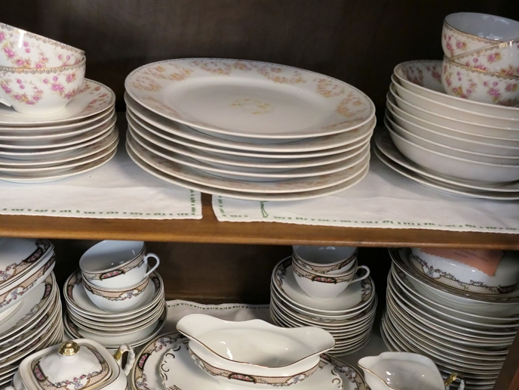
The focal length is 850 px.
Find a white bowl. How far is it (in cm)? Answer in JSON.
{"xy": [434, 91], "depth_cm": 84.3}
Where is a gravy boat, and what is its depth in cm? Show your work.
Location: (254, 350)
Edges: (176, 327), (333, 347)
Size in the image = √((333 − 176)² + (347 − 327)²) = 158 px
True size ≈ 18.5 cm
Distance = focal length × true size ÷ size in the image = 850 × 18.5 ÷ 158 = 99.5 cm
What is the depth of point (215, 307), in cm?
113.0
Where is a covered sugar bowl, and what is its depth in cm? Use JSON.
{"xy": [67, 387], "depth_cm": 90.3}
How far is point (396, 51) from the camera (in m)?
0.99
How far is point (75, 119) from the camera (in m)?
0.82
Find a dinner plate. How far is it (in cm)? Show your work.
Location: (250, 99)
Edges: (125, 83), (374, 112)
Size in the image = √((374 − 125)² + (112 − 83)²) = 251 px
True size ≈ 26.1 cm
Distance = focal length × true size ÷ size in the image = 850 × 26.1 ÷ 251 = 88.4 cm
